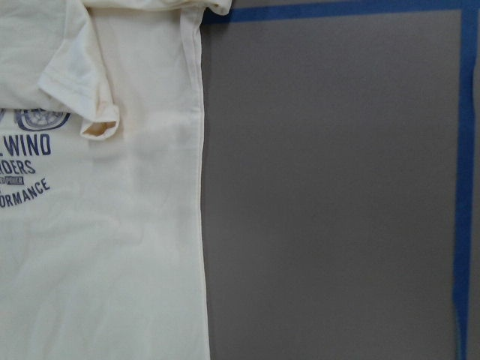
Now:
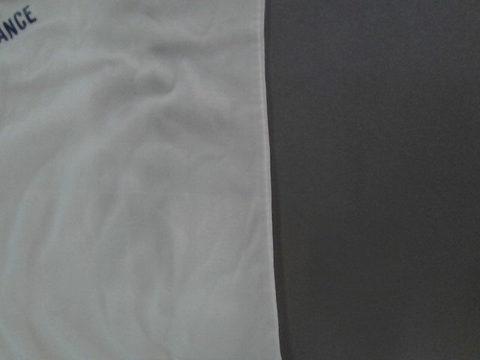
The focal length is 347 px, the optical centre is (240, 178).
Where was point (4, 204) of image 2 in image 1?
[27, 314]
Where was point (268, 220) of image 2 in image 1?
[206, 337]
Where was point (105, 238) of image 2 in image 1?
[95, 343]
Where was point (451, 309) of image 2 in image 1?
out of view
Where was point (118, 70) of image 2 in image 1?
[105, 227]
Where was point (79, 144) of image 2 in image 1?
[78, 276]
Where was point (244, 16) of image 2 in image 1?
[188, 196]
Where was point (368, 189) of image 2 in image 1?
[273, 320]
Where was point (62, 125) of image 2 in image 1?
[67, 262]
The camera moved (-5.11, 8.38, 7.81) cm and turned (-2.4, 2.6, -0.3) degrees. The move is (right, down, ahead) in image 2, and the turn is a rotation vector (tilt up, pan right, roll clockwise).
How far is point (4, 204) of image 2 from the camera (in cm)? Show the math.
Same point in image 1: (27, 314)
Lens distortion: small
Corrected for the turn = (27, 314) rotated by (2.4, -2.6, 0.3) degrees = (8, 300)
Shift in y = 300 - 204 = 96 px
Pixels from centre = 300 - 178 = 122 px
Depth = (focal length * move down - pixels from centre * move ahead) / shift = (347 * 8.38 - 122 * 7.81) / 96 = (2907.86 - 952.82) / 96 = 1955.04 / 96 = 20.4 cm
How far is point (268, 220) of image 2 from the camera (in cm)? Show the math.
Same point in image 1: (206, 337)
Lens distortion: small
Corrected for the turn = (206, 337) rotated by (2.4, -2.6, 0.3) degrees = (190, 320)
Shift in y = 320 - 220 = 100 px
Pixels from centre = 320 - 178 = 142 px
Depth = (focal length * move down - pixels from centre * move ahead) / shift = (347 * 8.38 - 142 * 7.81) / 100 = (2907.86 - 1109.02) / 100 = 1798.84 / 100 = 18.0 cm
